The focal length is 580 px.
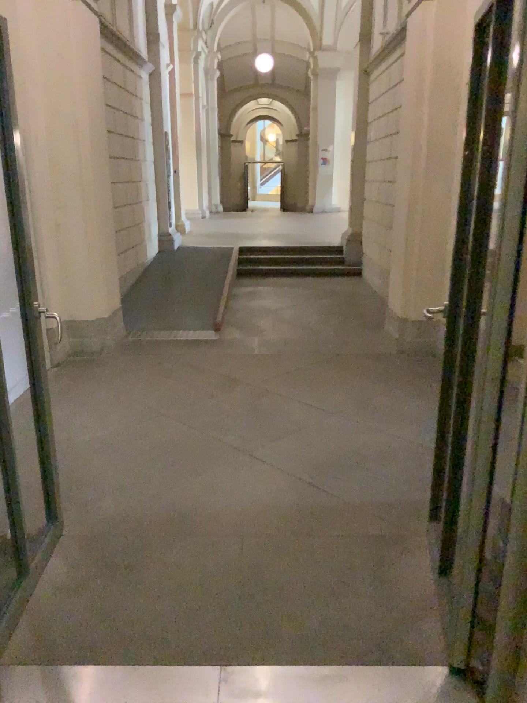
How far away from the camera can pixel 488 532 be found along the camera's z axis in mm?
1829

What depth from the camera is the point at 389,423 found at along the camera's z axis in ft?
12.5

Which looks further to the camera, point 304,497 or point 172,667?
point 304,497

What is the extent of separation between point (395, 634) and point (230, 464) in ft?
4.68

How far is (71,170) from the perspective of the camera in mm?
4926

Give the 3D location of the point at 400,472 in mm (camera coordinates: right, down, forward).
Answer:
(761, 707, 3201)

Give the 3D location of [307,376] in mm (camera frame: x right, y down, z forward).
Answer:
(356, 256, 4598)

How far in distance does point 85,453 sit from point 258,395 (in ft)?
4.39

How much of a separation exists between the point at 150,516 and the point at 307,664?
1.10m

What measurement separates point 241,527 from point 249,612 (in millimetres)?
549

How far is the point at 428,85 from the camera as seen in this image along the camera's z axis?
4977 millimetres

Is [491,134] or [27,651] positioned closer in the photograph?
[491,134]

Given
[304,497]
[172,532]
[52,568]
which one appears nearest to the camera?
[52,568]

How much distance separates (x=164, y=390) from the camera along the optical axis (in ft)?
14.2

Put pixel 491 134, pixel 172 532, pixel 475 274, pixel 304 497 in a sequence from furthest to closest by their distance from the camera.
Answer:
1. pixel 304 497
2. pixel 172 532
3. pixel 475 274
4. pixel 491 134

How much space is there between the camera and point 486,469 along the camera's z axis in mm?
1696

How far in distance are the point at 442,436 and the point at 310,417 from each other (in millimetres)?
1492

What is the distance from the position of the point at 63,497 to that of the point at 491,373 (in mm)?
2189

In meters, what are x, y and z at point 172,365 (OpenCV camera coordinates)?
(-0.74, 0.18, 4.82)

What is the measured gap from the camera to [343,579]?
7.70 feet

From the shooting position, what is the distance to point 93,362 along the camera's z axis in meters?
4.86

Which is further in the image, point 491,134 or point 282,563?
point 282,563

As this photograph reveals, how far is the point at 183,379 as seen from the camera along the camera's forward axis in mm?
4547
